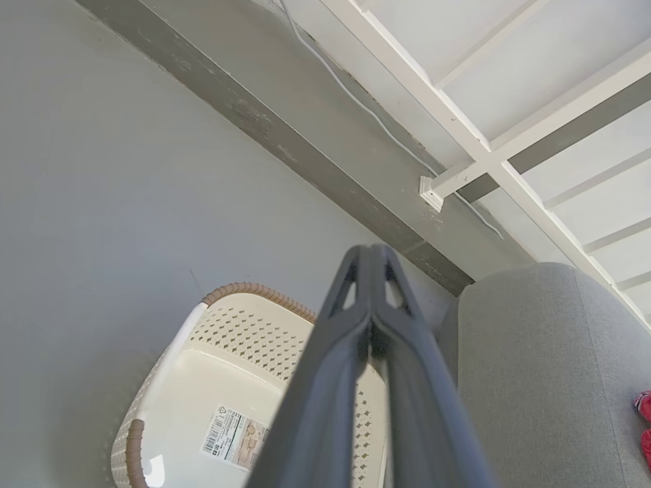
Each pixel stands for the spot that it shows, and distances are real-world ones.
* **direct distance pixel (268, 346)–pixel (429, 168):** 0.656 m
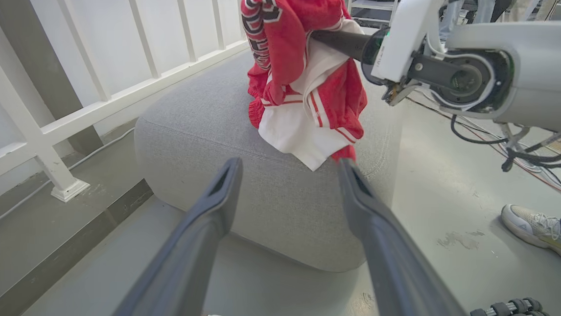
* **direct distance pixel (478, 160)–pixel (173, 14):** 1.309 m
